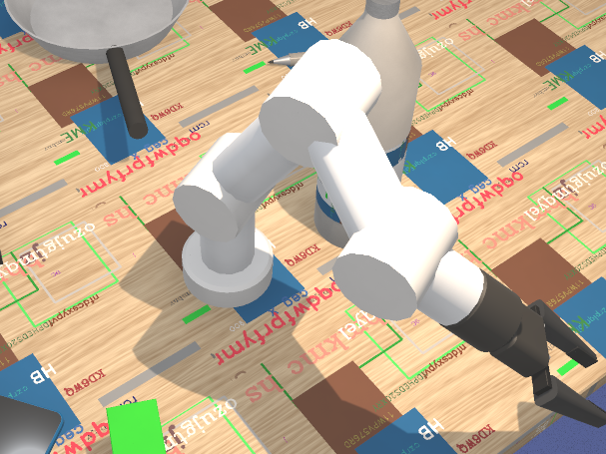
depth of the spot at (x=211, y=206)
Measure in meters. Answer in a sentence.
The spot at (x=211, y=206) has a depth from the camera of 0.937m.
Compute the depth of the box seen at (x=138, y=449) in camera coordinates. Measure in meters. Answer in a sentence.
The z-distance from the camera to the box seen at (x=138, y=449) is 0.893m.
What distance separates the spot at (x=175, y=373) from the camera (meters)? Answer in a sentence.
The distance from the camera to the spot at (x=175, y=373) is 1.002m.
From the pan seen at (x=100, y=3), how far is the box seen at (x=138, y=449) (meters)? Answer in a sentence.
The vector from the pan seen at (x=100, y=3) to the box seen at (x=138, y=449) has a length of 0.677m.
distance camera the pan seen at (x=100, y=3)
Measure in meters. Answer in a sentence.
The distance from the camera to the pan seen at (x=100, y=3) is 1.343m.
